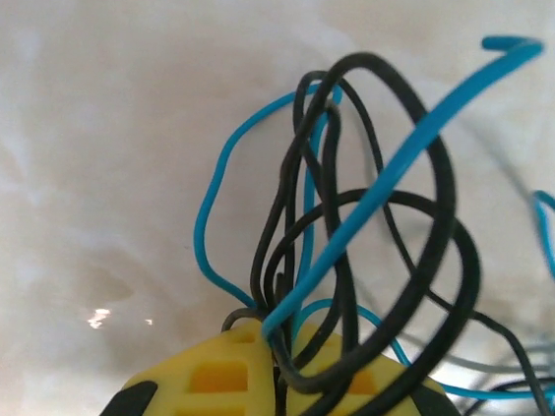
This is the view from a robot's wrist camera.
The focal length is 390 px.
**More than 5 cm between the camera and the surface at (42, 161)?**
yes

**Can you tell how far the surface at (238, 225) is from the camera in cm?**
9.1 cm

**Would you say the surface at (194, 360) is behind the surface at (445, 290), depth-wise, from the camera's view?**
no

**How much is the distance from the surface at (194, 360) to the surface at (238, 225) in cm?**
3.1 cm

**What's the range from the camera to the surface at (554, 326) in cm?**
9.8 cm

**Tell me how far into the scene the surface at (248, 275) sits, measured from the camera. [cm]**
9.3 cm

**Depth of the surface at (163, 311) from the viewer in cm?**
9.4 cm

